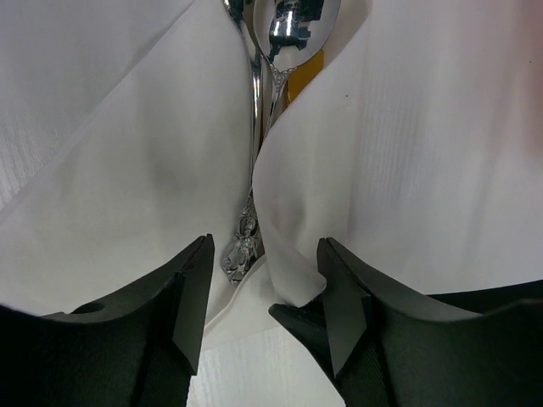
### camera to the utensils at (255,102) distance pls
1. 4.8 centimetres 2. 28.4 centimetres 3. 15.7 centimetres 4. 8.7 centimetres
3.

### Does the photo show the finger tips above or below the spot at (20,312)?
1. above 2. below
1.

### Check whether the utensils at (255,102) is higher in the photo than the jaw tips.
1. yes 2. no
1.

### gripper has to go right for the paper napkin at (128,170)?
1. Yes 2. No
2.

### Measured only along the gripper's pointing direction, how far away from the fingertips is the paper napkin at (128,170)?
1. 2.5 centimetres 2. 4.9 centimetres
1.

